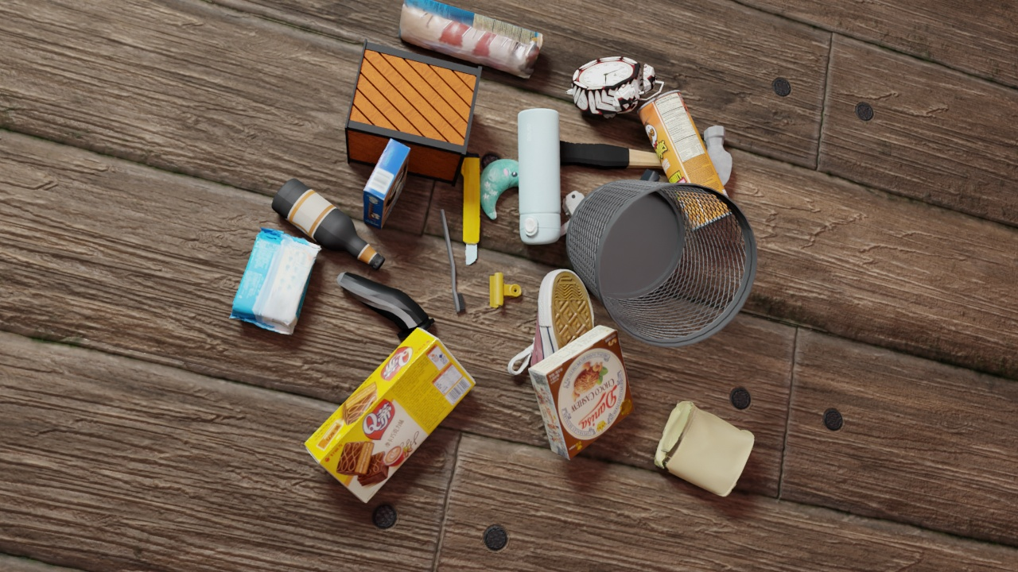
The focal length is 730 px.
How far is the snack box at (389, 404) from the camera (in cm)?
103.2
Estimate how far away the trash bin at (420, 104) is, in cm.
110.7
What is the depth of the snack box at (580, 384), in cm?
106.5
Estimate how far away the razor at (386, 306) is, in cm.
109.2
